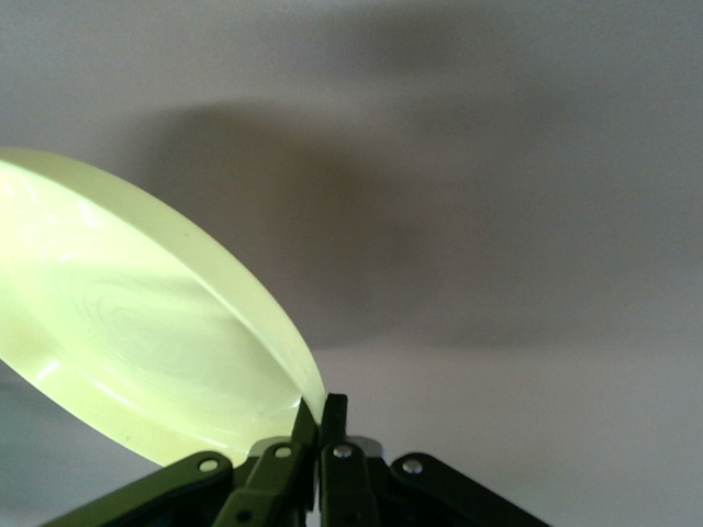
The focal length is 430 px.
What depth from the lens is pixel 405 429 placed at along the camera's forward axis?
0.38m

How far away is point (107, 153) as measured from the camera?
26.8cm

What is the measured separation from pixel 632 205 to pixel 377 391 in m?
0.23

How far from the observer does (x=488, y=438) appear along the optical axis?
0.37 m

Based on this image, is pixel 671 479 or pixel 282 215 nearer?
pixel 282 215

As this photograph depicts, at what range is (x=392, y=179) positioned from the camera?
25.4cm

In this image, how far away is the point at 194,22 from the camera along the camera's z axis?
8.72 inches

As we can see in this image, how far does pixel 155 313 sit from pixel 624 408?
1.135 feet

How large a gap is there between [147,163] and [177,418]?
0.521 feet

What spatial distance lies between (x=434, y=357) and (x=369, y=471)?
217 millimetres

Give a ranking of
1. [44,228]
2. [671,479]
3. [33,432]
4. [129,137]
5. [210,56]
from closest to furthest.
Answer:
[44,228], [210,56], [129,137], [671,479], [33,432]

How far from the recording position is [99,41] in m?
0.23

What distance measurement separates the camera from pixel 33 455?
478mm

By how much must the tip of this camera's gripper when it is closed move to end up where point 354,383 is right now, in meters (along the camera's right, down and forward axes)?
(0.011, 0.038, 0.187)

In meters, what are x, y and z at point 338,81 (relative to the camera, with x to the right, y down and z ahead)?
(-0.008, -0.099, 0.229)

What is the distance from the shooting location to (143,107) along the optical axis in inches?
9.79

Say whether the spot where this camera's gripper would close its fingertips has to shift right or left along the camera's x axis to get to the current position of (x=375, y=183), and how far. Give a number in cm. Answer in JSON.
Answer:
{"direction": "right", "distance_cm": 2.3}

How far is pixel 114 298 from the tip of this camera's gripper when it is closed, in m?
0.10

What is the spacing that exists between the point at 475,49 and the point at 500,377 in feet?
0.76

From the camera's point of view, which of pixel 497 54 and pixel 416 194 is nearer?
pixel 497 54

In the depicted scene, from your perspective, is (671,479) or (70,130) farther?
(671,479)

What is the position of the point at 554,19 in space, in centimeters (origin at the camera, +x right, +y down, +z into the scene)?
(9.6, -11.8, 20.2)

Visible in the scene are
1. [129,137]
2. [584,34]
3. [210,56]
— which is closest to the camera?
[584,34]

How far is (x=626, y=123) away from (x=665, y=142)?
0.95 inches

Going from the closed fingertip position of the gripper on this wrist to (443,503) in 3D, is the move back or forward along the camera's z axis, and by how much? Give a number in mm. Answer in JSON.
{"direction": "back", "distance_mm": 68}

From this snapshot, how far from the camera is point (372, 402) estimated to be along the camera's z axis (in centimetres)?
36.0

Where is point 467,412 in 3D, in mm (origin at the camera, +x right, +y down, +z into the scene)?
(94, 123, 353)
